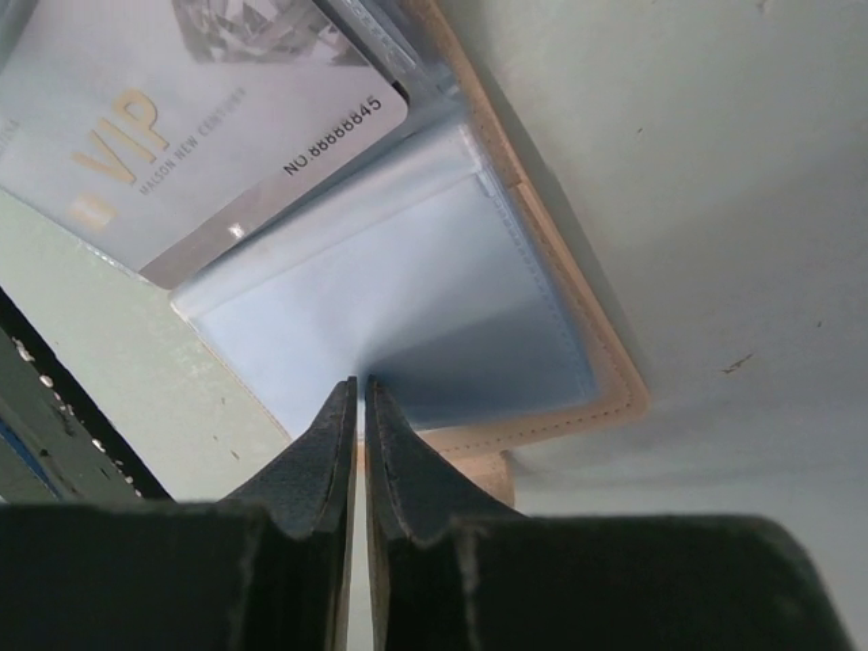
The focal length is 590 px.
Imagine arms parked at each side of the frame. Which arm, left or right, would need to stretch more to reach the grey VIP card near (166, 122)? Right.
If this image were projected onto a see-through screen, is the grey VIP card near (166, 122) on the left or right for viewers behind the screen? Right.
